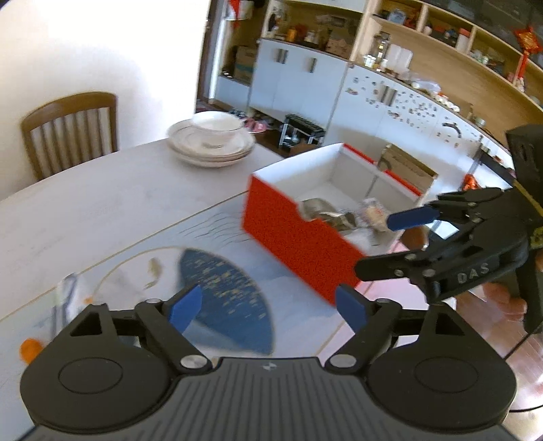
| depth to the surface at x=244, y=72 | 222.6 cm |
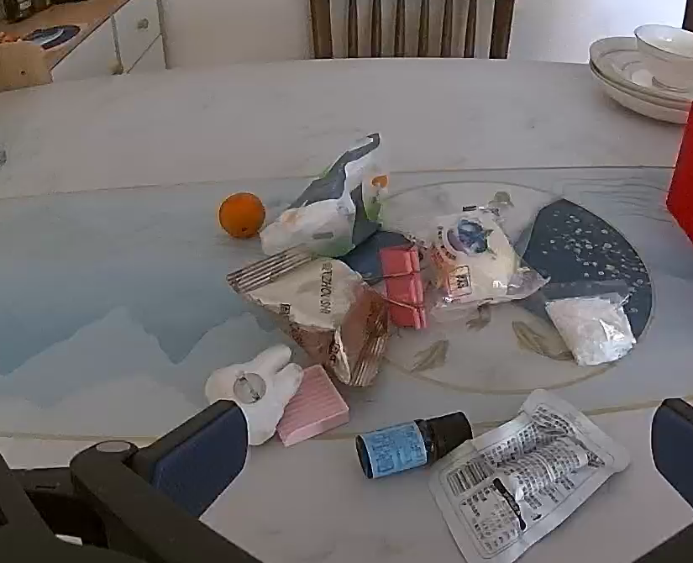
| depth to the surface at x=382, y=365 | 40.8 cm |
